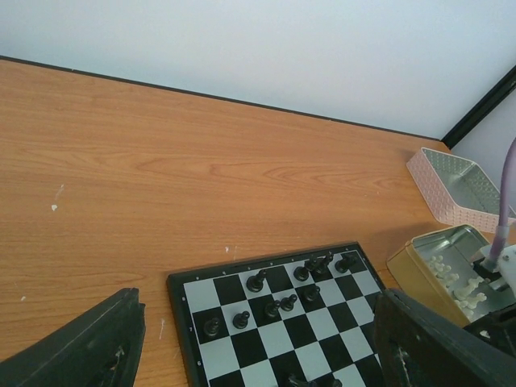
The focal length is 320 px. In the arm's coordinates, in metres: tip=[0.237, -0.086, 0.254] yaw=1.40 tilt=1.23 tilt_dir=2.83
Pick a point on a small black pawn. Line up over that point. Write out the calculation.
Small black pawn: at (287, 302)
Where the gripper would land: below the image
Error right in the image ~ 0.114 m
Error up in the image ~ 0.118 m
Image right, in the arm's axes = (cos(yaw), sin(yaw)) = (cos(1.40), sin(1.40)) = (0.170, 0.985)
Image up, in the arm's axes = (-sin(yaw), cos(yaw)) = (-0.985, 0.170)
Move = error right * image right + error up * image up = 0.114 * (0.170, 0.985) + 0.118 * (-0.985, 0.170) = (-0.097, 0.132) m
Goal = tip + move = (0.237, -0.086) + (-0.097, 0.132) = (0.140, 0.046) m
Length of the move = sqrt((-0.097)**2 + 0.132**2) = 0.164 m
Lined up before moving (within 0.02 m)? 0.164 >= 0.02, so no
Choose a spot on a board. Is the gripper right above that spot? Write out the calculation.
Board: at (319, 343)
Where the gripper would land: below the image
Error right in the image ~ 0.153 m
Error up in the image ~ 0.081 m
Image right, in the arm's axes = (cos(yaw), sin(yaw)) = (cos(1.40), sin(1.40)) = (0.170, 0.985)
Image up, in the arm's axes = (-sin(yaw), cos(yaw)) = (-0.985, 0.170)
Move = error right * image right + error up * image up = 0.153 * (0.170, 0.985) + 0.081 * (-0.985, 0.170) = (-0.054, 0.164) m
Goal = tip + move = (0.237, -0.086) + (-0.054, 0.164) = (0.183, 0.078) m
Length of the move = sqrt((-0.054)**2 + 0.164**2) = 0.173 m
Lined up (within 0.02 m)? 0.173 >= 0.02, so no
